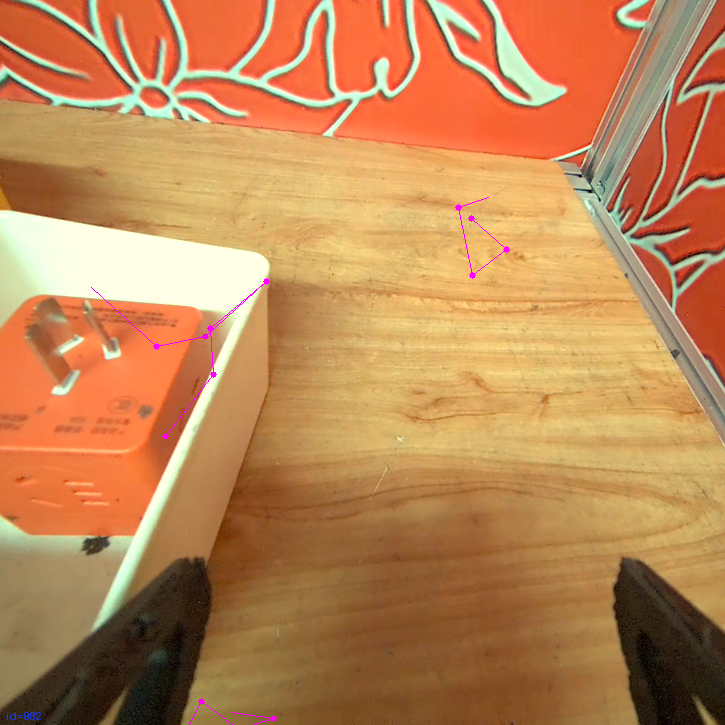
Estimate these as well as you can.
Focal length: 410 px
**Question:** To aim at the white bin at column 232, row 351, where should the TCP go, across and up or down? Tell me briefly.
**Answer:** About 0.063 meters to the left and 0.028 meters up.

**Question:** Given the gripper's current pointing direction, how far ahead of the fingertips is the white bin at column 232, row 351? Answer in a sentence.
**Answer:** It's 0.058 meters.

